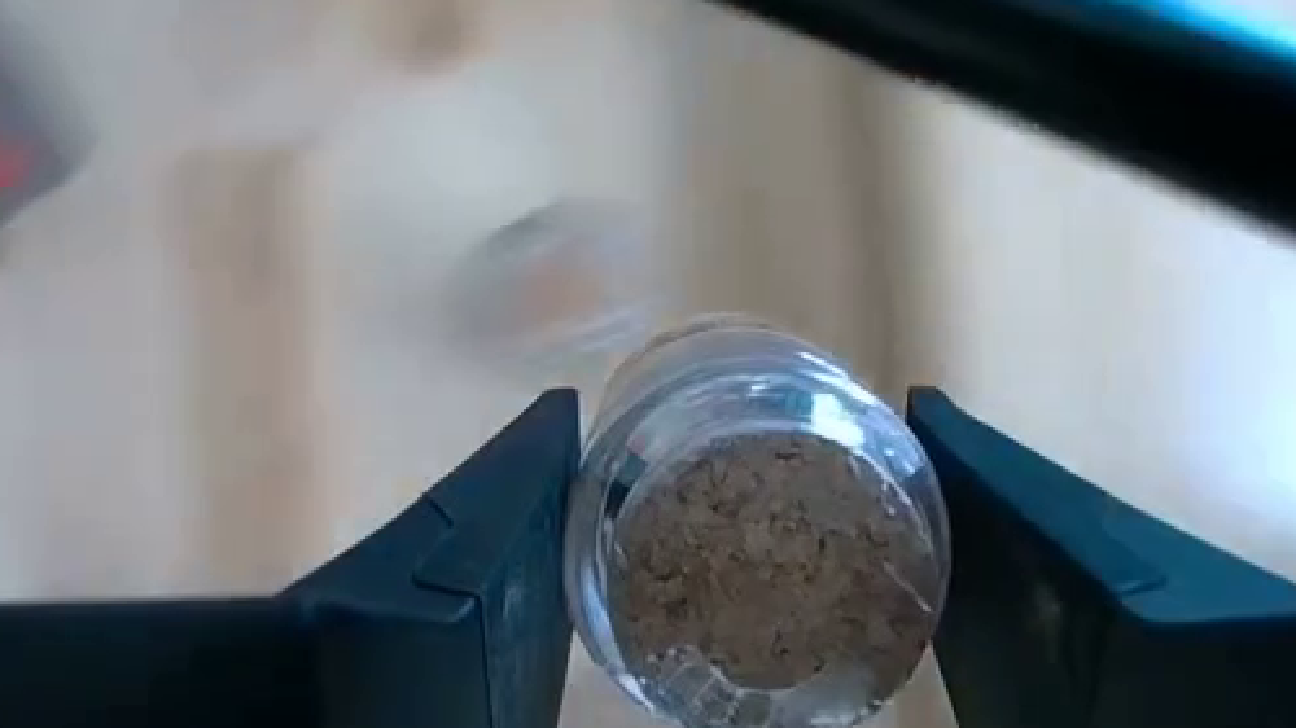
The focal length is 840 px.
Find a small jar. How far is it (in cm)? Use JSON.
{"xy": [755, 519], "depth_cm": 7.4}
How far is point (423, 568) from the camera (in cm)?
6.2
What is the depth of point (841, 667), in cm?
7.5
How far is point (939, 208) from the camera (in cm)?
22.5
